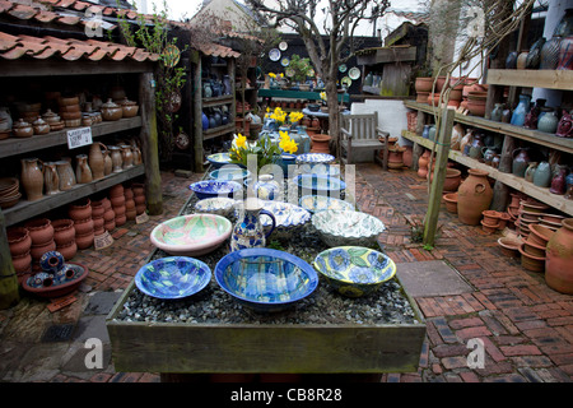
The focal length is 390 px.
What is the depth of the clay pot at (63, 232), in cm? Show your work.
Edge pixels: (63, 218), (63, 245)
Physical size ≈ 26.6 cm
Size in the image = 245 - 218 = 27 px
Depth = focal length · physical size / size in the image = 390 · 26.6 / 27 = 384.2 cm
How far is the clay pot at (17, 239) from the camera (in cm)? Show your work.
Edge pixels: (19, 227), (19, 255)
Physical size ≈ 24.4 cm
Size in the image = 255 - 227 = 28 px
Depth = focal length · physical size / size in the image = 390 · 24.4 / 28 = 339.9 cm
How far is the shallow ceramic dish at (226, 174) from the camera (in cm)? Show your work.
Edge pixels: (209, 172), (249, 174)
Physical size ≈ 37.9 cm
Size in the image = √((249 - 209)² + (174 - 172)²) = 40 px
Depth = focal length · physical size / size in the image = 390 · 37.9 / 40 = 369.5 cm
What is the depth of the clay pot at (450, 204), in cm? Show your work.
Edge pixels: (453, 192), (453, 213)
Physical size ≈ 29.3 cm
Size in the image = 213 - 192 = 21 px
Depth = focal length · physical size / size in the image = 390 · 29.3 / 21 = 544.1 cm
